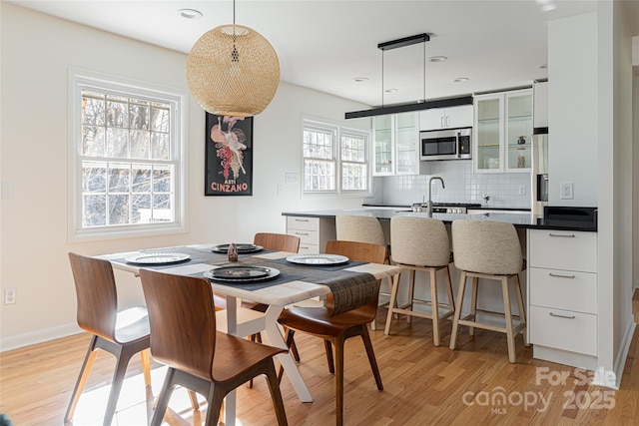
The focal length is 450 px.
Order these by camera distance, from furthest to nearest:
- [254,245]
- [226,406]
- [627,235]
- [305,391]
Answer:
1. [627,235]
2. [254,245]
3. [305,391]
4. [226,406]

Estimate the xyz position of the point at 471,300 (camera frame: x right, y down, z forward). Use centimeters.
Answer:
(117, 67, 345)

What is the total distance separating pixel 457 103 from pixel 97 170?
9.70 ft

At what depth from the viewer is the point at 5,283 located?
10.4 ft

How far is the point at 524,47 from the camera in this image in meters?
4.08

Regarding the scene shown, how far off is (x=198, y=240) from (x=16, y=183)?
1.63 meters

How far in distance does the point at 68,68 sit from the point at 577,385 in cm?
408

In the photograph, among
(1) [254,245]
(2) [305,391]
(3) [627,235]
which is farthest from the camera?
(3) [627,235]

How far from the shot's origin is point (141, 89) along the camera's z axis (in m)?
3.92

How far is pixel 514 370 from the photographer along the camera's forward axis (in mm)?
2770

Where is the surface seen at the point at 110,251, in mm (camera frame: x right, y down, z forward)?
(-1739, 324, 3742)

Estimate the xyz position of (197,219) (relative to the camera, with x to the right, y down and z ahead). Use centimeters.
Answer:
(-120, 7, 440)

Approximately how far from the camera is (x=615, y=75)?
2.67 m

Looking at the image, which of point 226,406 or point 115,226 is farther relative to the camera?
point 115,226

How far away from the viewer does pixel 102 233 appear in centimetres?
369

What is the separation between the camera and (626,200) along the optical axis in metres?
3.29

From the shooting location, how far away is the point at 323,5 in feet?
10.3

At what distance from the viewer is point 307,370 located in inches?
109

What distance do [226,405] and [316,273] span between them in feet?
2.22

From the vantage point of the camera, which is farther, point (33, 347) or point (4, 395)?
point (33, 347)

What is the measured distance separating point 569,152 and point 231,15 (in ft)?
8.71

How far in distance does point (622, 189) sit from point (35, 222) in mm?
4125

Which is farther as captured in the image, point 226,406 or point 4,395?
point 4,395
